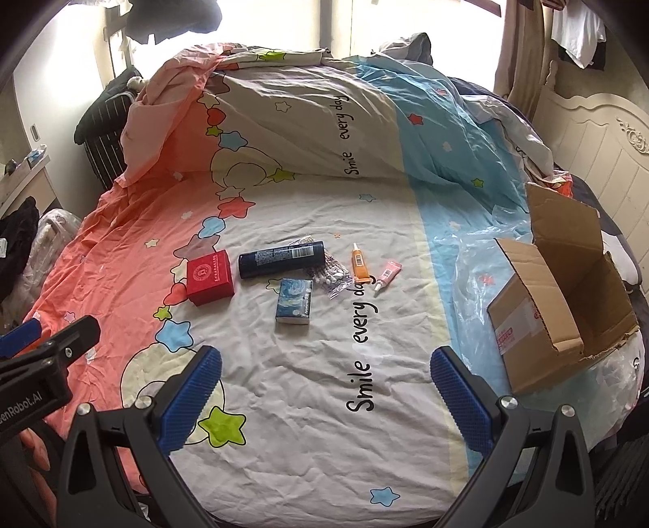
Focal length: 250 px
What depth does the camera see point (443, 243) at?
about 17.1 in
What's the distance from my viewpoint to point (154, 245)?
about 16.7 in
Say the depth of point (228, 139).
about 19.1 in
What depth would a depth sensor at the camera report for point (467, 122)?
about 17.7 in
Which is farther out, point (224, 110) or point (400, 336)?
point (224, 110)
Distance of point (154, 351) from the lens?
about 11.7 in
